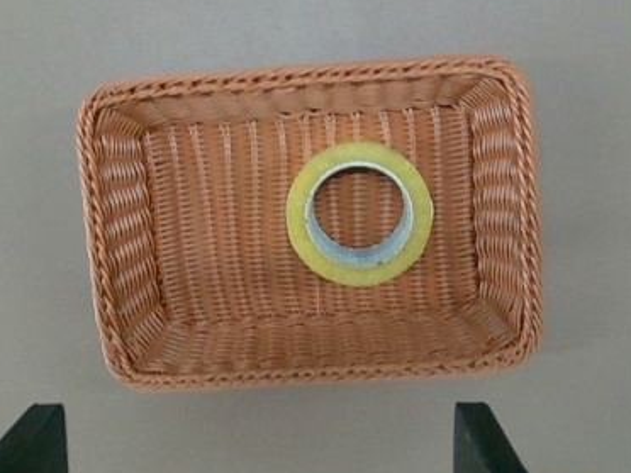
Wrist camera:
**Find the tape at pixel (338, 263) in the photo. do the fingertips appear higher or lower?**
lower

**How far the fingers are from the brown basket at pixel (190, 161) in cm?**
40.3 cm

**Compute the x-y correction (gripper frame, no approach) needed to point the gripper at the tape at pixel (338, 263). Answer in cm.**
right 3.6 cm / down 3.9 cm

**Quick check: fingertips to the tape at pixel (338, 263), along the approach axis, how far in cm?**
33.8 cm

